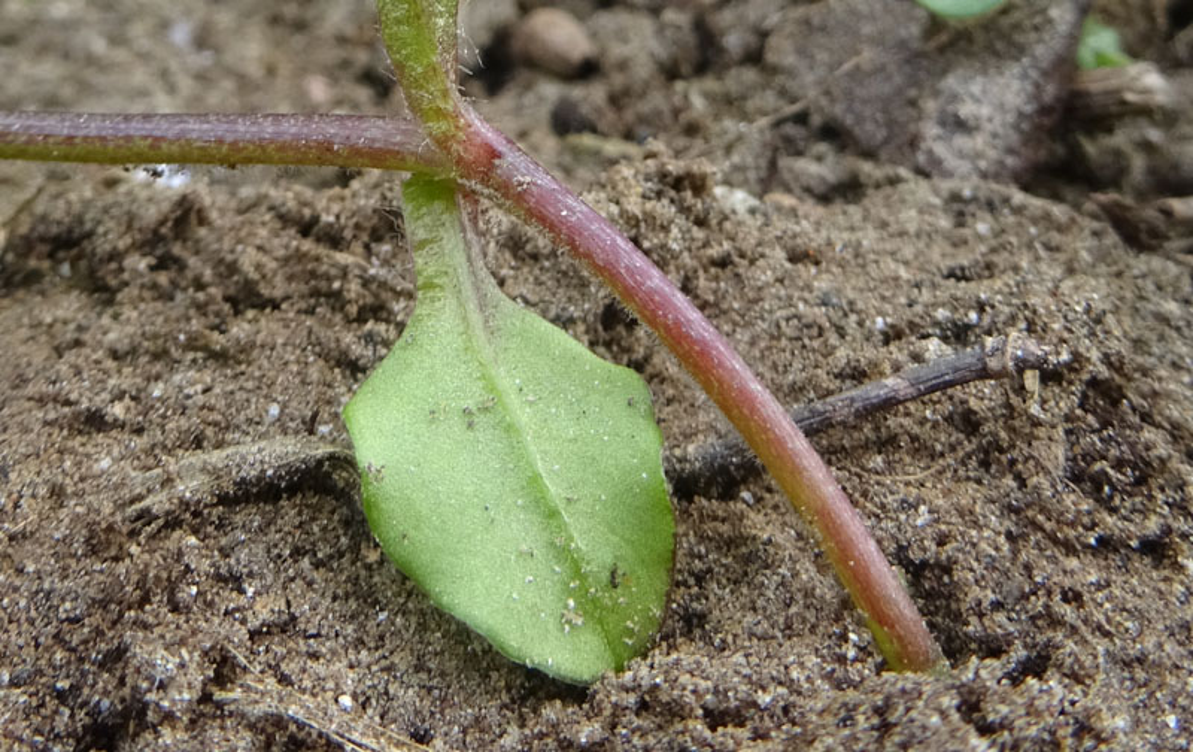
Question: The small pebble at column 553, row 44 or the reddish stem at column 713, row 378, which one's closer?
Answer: the reddish stem

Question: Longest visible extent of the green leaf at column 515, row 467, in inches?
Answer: ~0.8 inches

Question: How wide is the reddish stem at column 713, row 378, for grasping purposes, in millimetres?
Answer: ~2 millimetres

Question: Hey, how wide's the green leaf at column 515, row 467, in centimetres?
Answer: ~1.2 centimetres

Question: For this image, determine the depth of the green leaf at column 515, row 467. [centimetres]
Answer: ~6.7 centimetres

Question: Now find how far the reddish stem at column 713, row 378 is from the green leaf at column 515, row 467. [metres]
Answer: ~0.009 metres

